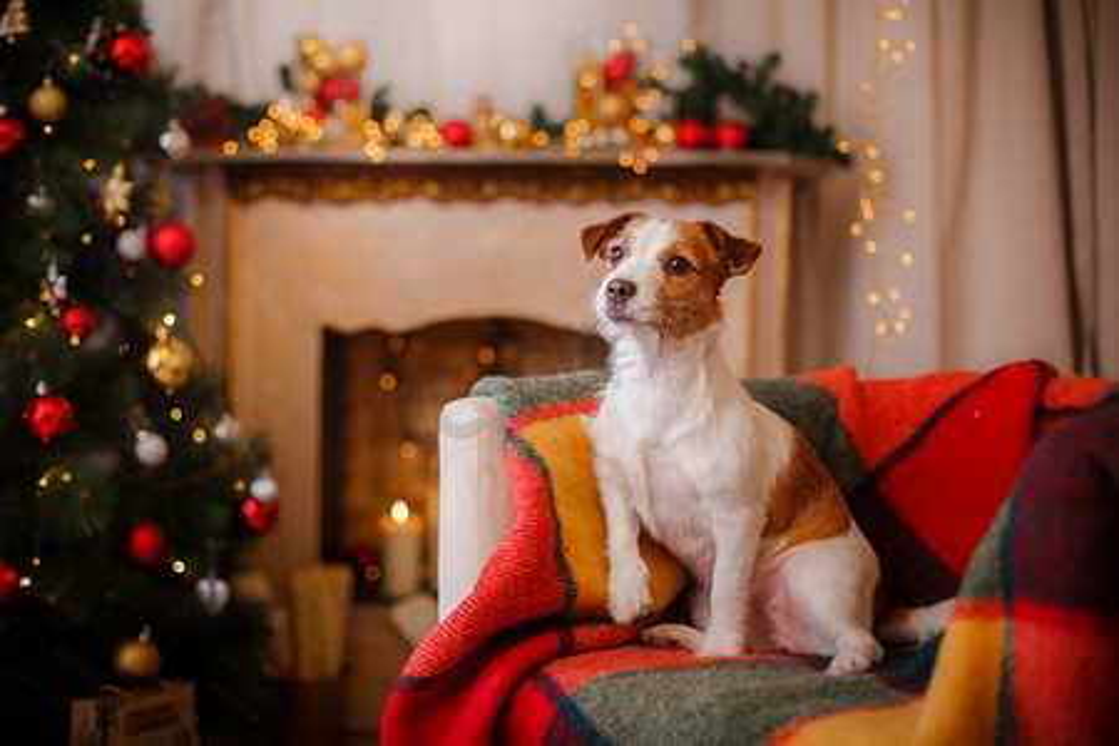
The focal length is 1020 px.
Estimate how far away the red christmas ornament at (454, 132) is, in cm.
273.6
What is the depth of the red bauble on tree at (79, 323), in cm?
204.1
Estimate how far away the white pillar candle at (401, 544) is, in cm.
292.2
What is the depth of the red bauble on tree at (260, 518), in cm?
230.1
